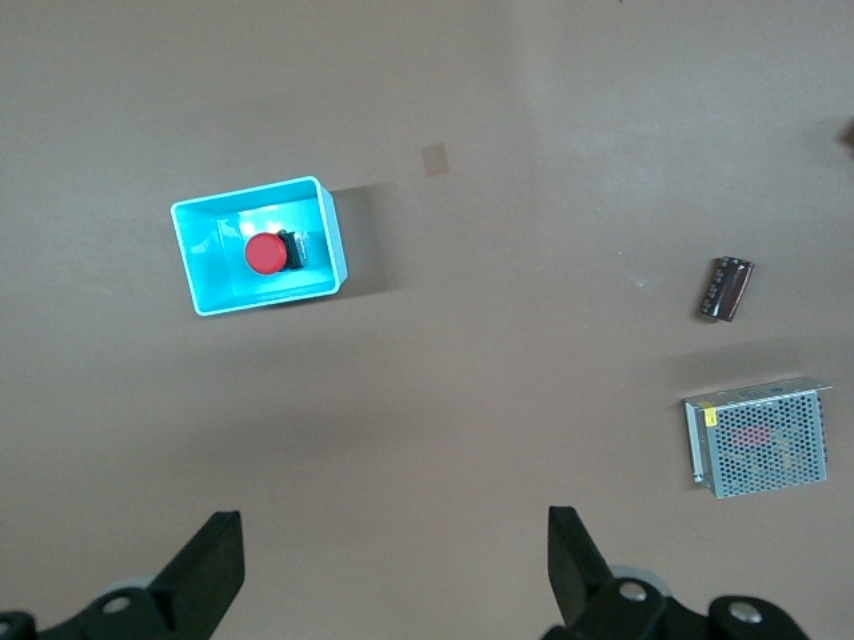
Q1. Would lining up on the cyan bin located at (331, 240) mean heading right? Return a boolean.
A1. False

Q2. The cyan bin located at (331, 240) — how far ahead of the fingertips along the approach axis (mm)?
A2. About 325 mm.

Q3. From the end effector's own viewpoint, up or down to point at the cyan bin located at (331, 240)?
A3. Up.

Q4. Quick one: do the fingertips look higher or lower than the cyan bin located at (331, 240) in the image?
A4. Lower.

